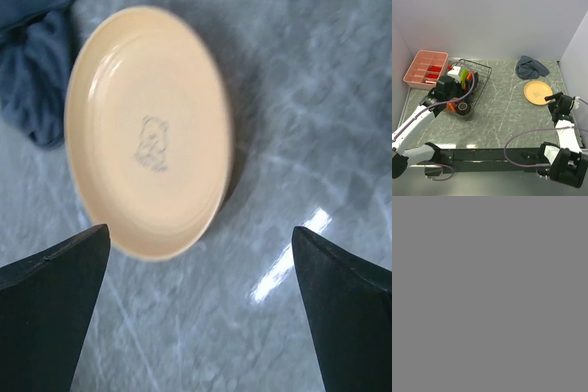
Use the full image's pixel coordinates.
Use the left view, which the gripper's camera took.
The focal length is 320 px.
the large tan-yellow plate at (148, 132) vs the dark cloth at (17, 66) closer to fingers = the large tan-yellow plate
